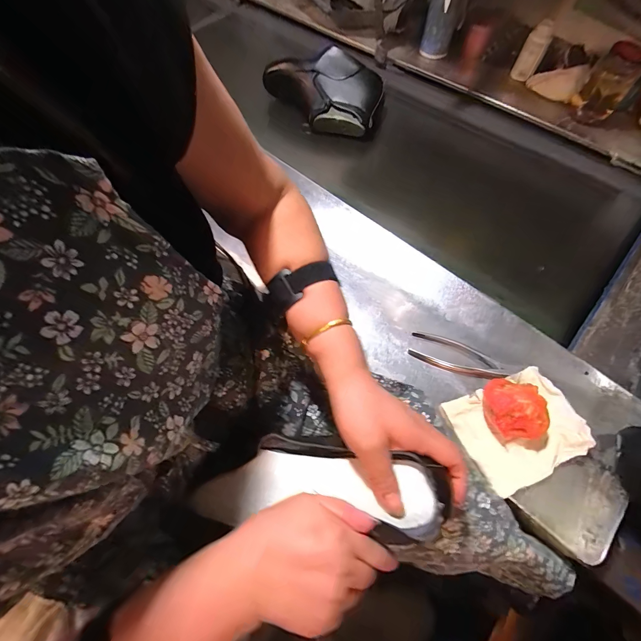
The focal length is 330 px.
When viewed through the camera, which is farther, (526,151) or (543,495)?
(526,151)

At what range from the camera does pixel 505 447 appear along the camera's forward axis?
417 millimetres

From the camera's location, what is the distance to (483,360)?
1.541 ft

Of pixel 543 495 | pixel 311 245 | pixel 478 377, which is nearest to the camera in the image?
pixel 311 245

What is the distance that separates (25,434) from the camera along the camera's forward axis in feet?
0.51

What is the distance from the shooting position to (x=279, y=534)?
0.841ft

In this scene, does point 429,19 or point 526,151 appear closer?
point 526,151

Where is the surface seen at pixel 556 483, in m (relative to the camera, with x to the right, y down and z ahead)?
(0.286, 0.197, 0.399)

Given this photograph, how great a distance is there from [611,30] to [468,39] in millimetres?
292

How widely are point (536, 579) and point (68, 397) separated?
0.52 m

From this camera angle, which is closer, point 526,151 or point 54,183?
point 54,183

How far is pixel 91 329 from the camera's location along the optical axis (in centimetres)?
16.7

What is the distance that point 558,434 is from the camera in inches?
16.32

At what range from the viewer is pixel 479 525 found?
34.4 cm

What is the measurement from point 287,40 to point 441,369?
3.611ft

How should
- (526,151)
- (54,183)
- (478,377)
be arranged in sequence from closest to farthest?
(54,183) → (478,377) → (526,151)

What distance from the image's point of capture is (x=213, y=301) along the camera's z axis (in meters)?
0.26

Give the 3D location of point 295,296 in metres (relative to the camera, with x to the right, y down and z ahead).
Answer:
(-0.024, -0.023, 0.322)

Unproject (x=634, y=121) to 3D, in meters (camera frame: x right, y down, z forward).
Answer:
(0.703, -0.445, 0.738)

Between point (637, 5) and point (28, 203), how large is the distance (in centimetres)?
97.3

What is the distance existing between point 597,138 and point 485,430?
0.72 meters

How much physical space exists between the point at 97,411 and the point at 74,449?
0.071ft

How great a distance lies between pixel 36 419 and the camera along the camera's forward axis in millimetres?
159
